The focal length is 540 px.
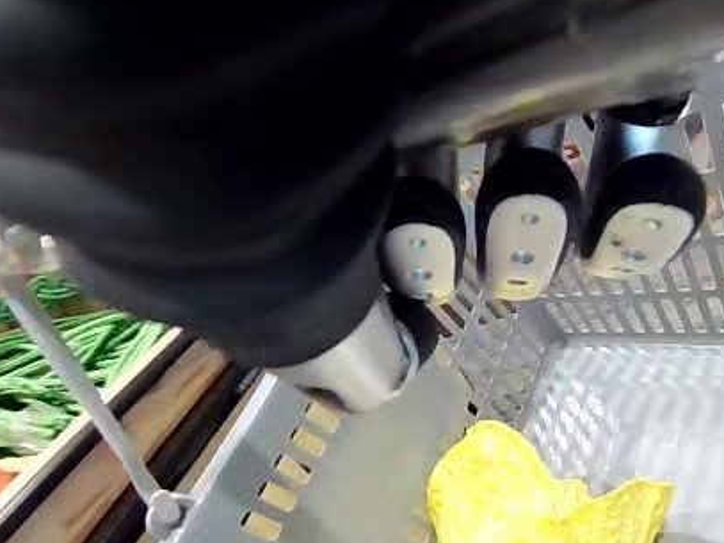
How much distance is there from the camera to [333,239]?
7.3cm

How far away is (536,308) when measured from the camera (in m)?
0.341

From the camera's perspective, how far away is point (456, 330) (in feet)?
0.938

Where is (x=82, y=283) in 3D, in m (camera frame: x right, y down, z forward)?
(-0.038, 0.002, 0.078)

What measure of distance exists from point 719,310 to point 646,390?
0.206 feet

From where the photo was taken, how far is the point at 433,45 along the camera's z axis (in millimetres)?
62

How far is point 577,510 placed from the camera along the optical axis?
22.8 cm

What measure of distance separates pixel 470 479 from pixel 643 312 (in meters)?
0.156

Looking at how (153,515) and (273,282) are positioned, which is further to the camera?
(153,515)

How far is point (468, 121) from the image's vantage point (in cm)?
6.9

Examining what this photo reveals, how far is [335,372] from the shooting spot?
93mm

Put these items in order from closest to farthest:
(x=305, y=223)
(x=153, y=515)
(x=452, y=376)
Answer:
(x=305, y=223)
(x=153, y=515)
(x=452, y=376)

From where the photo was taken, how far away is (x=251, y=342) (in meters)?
0.083

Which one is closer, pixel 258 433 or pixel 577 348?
pixel 258 433

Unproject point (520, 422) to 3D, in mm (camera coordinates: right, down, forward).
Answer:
(100, 96, 325)

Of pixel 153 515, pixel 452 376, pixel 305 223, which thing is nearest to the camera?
pixel 305 223

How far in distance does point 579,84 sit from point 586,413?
0.300m

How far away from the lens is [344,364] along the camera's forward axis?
0.092m

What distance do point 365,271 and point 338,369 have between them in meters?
0.021

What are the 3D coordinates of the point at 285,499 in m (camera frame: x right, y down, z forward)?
(-0.030, 0.090, 0.211)

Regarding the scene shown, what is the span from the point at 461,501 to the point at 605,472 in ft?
0.322

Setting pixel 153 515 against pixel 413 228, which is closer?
pixel 413 228

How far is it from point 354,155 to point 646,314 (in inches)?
12.01
